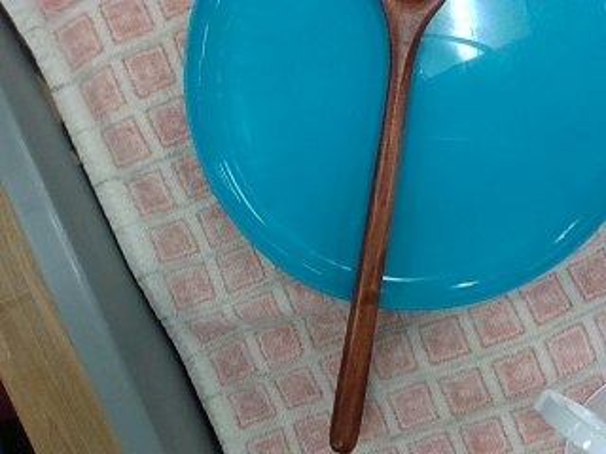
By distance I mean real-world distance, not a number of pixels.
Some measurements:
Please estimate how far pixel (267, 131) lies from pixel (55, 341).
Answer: 20.5cm.
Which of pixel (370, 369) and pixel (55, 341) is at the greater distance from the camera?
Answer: Pixel (55, 341).
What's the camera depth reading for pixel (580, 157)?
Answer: 22.4cm.
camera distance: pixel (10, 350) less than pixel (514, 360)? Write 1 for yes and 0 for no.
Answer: 0
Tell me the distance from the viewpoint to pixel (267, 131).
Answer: 23.0cm.
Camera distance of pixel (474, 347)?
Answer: 23.6cm.
